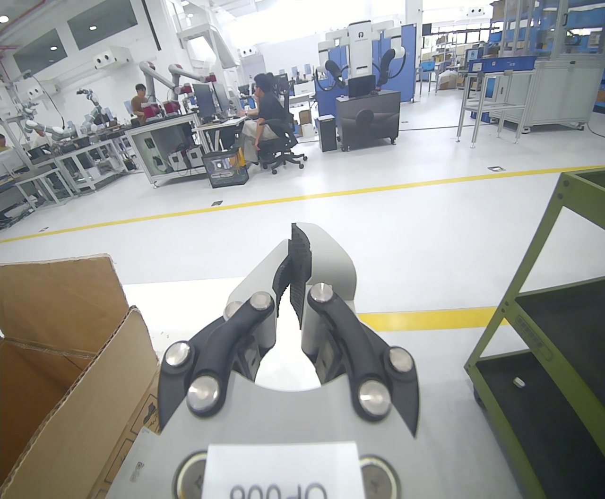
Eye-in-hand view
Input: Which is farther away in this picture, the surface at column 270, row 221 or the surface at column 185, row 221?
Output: the surface at column 185, row 221
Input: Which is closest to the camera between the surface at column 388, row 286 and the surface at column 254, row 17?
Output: the surface at column 388, row 286
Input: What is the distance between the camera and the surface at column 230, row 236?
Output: 1.95 m
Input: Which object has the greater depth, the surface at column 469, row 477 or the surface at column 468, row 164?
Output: the surface at column 468, row 164
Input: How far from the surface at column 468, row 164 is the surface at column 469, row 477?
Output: 2.60 m
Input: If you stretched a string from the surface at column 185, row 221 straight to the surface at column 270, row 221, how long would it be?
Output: 0.97 m
